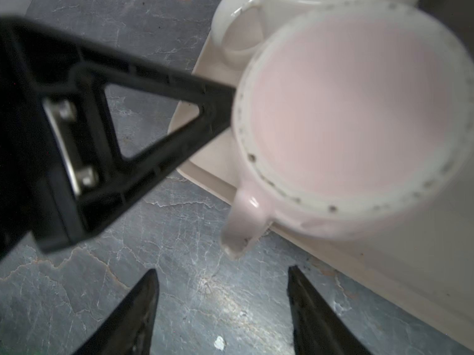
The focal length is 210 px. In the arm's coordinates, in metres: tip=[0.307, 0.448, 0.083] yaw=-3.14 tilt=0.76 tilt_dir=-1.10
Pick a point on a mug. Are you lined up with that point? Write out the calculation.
Mug: pixel (307, 119)
Going straight down, the gripper lands at: (255, 252)
Error right in the picture: about 0.041 m
Error up in the picture: about 0.054 m
Picture right, in the arm's axes = (cos(yaw), sin(yaw)) = (cos(-3.14), sin(-3.14)) = (-1.000, -0.002)
Picture up, in the arm's axes = (-sin(yaw), cos(yaw)) = (0.002, -1.000)
Move = error right * picture right + error up * picture up = 0.041 * (-1.000, -0.002) + 0.054 * (0.002, -1.000) = (-0.041, -0.054) m
Target = tip + move = (0.307, 0.448) + (-0.041, -0.054) = (0.266, 0.394) m
Length of the move = sqrt((-0.041)^2 + (-0.054)^2) = 0.068 m
Lined up (within 0.02 m)? 0.068 >= 0.02, so no
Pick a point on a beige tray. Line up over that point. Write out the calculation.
Beige tray: pixel (437, 265)
Going straight down, the gripper lands at: (255, 252)
Error right in the picture: about 0.104 m
Error up in the picture: about 0.000 m
Picture right, in the arm's axes = (cos(yaw), sin(yaw)) = (cos(-3.14), sin(-3.14)) = (-1.000, -0.002)
Picture up, in the arm's axes = (-sin(yaw), cos(yaw)) = (0.002, -1.000)
Move = error right * picture right + error up * picture up = 0.104 * (-1.000, -0.002) + 0.000 * (0.002, -1.000) = (-0.104, 0.000) m
Target = tip + move = (0.307, 0.448) + (-0.104, 0.000) = (0.203, 0.448) m
Length of the move = sqrt((-0.104)^2 + 0.000^2) = 0.104 m
Lined up already (within 0.02 m)? 0.104 >= 0.02, so no
